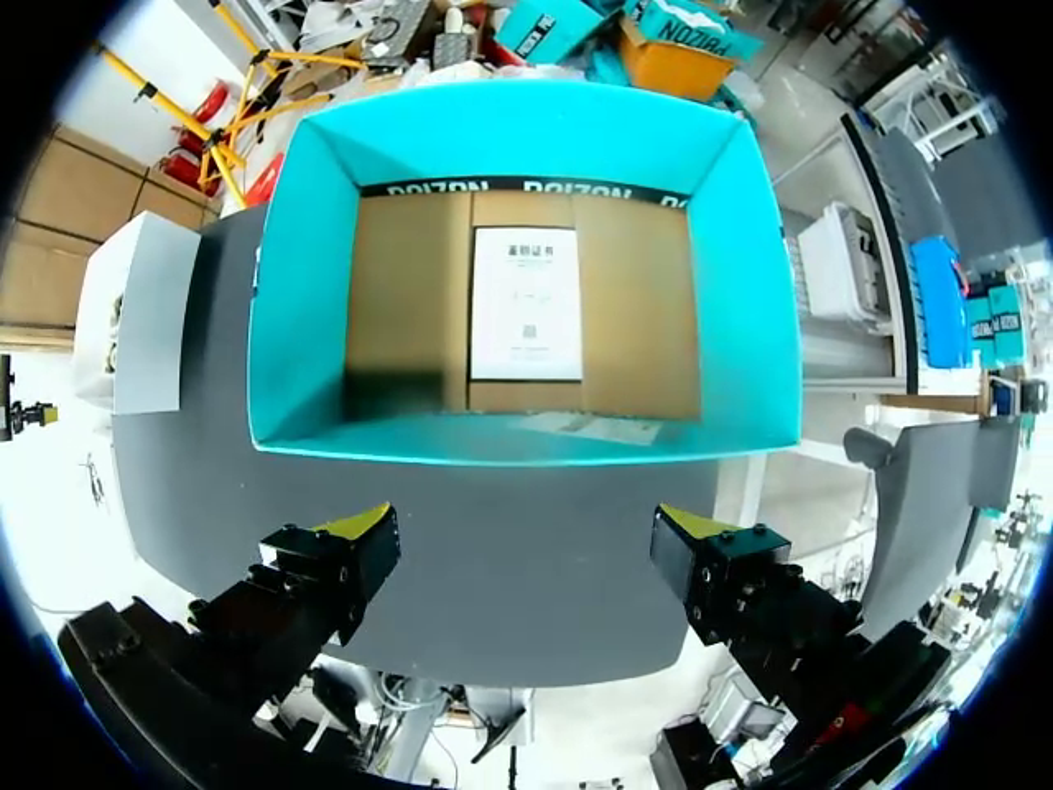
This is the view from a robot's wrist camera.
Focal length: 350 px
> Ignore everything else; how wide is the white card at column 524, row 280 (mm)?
The white card at column 524, row 280: about 109 mm.
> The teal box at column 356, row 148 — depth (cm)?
Close to 24.9 cm.
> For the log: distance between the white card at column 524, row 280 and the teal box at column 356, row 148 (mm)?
Somewhere around 227 mm.
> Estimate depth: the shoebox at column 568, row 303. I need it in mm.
About 345 mm from the camera.
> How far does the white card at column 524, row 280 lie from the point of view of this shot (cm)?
It's about 34.5 cm away.
